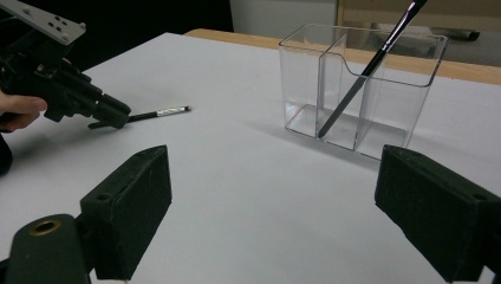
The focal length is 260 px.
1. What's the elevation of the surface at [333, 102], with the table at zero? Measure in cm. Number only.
5.4
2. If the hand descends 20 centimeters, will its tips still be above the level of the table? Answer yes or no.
no
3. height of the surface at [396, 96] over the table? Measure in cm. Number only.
7.4
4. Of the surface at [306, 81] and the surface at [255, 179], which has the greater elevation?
surface at [306, 81]
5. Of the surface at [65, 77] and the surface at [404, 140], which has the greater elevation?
surface at [65, 77]
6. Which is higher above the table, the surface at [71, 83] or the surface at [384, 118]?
surface at [71, 83]
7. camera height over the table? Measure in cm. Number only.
19.4
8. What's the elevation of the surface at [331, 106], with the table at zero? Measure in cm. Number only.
4.9
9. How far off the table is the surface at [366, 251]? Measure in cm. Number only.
0.0
